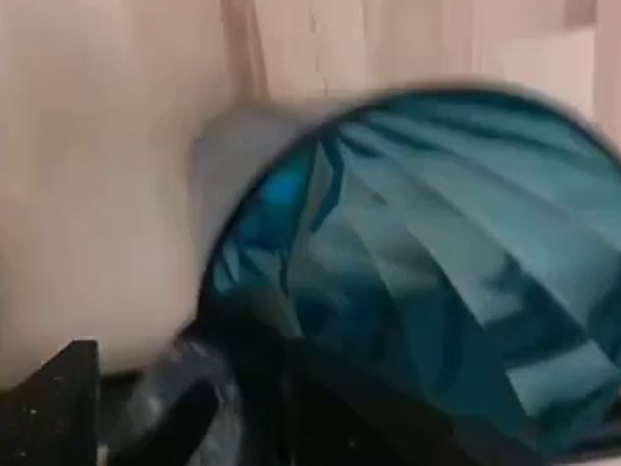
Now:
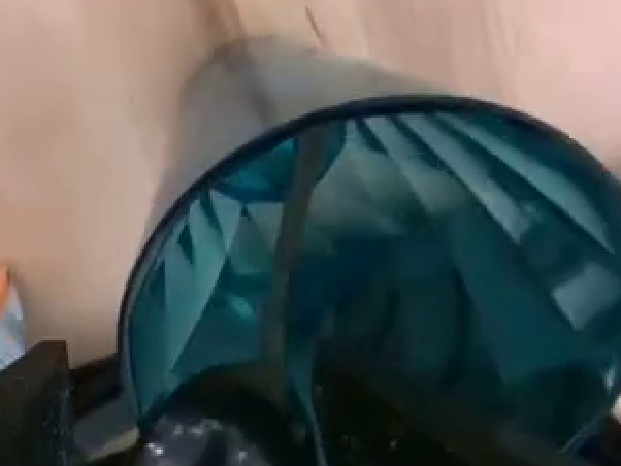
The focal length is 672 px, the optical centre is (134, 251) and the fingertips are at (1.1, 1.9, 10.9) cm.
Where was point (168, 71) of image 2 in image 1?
[194, 102]
